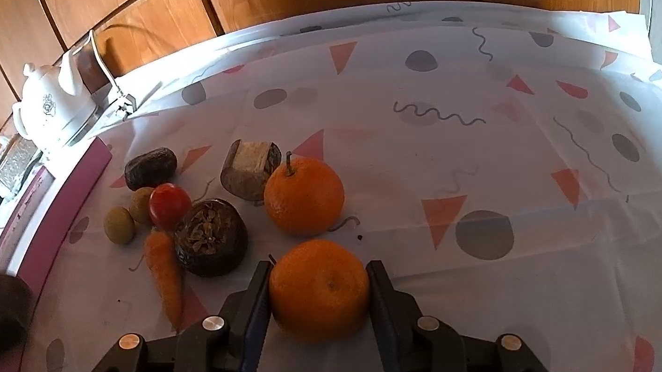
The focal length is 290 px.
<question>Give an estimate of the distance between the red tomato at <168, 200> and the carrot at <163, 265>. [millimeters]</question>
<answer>approx 43 millimeters</answer>
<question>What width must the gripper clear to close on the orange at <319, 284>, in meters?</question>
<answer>About 0.037 meters.</answer>
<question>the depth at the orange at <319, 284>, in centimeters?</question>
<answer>It's 9.7 centimeters away.</answer>
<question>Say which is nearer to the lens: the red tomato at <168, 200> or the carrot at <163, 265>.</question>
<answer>The carrot sits closer.</answer>
